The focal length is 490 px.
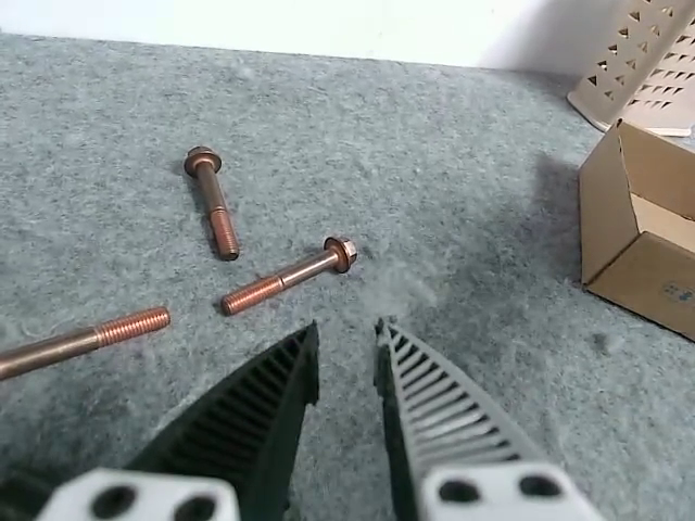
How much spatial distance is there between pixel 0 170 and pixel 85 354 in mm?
121

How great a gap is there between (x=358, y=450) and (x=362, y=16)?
364 mm

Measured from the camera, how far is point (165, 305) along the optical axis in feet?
0.720

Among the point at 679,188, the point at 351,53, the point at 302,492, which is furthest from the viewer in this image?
the point at 351,53

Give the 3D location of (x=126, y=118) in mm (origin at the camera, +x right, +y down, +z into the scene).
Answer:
(-135, -87, 301)

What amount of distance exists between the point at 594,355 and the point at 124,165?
280mm

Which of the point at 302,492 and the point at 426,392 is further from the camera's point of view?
the point at 302,492

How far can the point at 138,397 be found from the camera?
189 mm

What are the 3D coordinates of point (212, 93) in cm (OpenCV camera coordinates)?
(-9.5, -11.7, 34.6)

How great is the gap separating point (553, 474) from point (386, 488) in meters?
0.126

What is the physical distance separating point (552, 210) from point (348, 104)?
6.87 inches

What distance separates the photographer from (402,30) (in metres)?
0.448

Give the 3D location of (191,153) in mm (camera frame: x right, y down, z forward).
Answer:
(-87, -60, 275)

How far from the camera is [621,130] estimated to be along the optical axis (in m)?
0.379

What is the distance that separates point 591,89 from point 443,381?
0.491 m

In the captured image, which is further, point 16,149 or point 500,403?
point 16,149

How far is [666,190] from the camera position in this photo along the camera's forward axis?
15.58 inches

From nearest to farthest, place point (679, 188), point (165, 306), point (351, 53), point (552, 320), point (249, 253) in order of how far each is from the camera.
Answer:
point (165, 306) < point (249, 253) < point (552, 320) < point (679, 188) < point (351, 53)

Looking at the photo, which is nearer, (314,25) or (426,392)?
(426,392)

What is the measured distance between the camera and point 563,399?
0.243 metres

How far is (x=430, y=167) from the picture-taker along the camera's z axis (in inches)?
13.98

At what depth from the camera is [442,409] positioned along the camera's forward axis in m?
0.099

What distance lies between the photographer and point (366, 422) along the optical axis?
0.207 m
